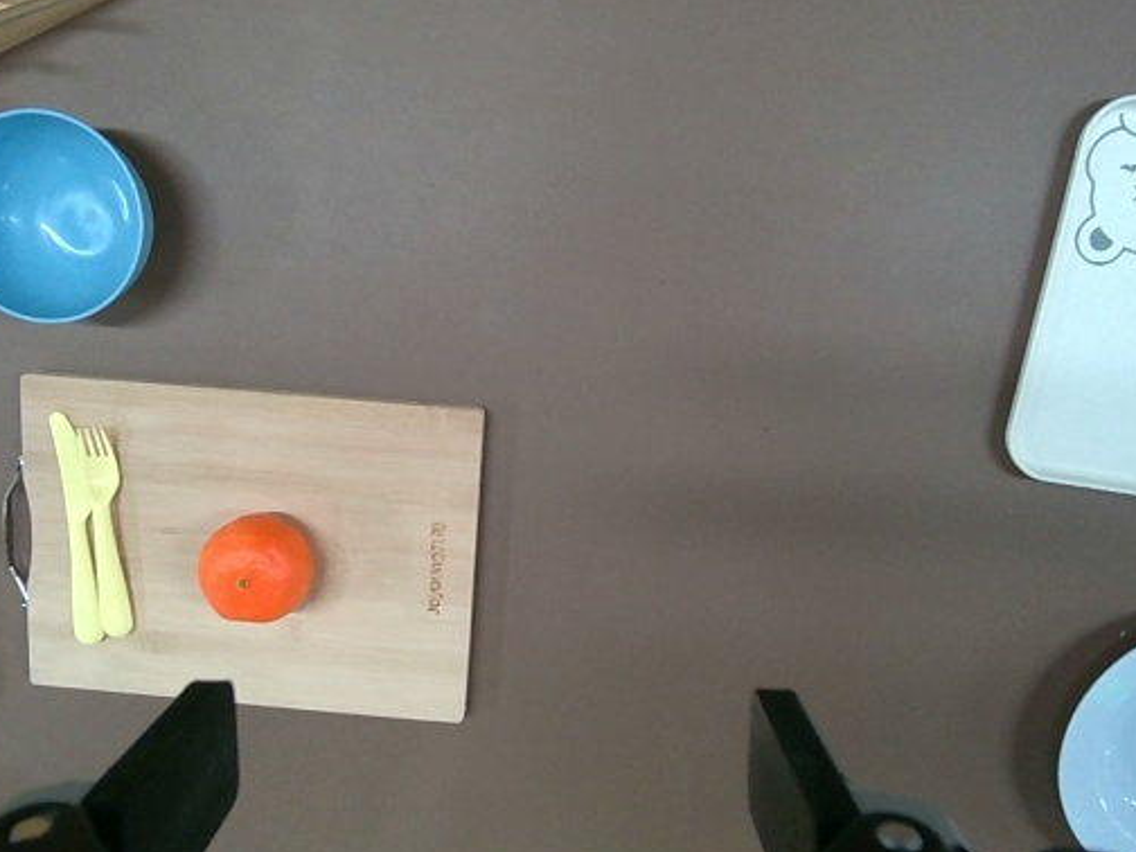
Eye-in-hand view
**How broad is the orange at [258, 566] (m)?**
0.079m

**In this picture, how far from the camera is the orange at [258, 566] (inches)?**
22.8in

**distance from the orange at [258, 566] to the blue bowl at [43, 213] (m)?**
0.282m

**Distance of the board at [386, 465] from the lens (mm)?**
621mm

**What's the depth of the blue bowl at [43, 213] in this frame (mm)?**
589mm

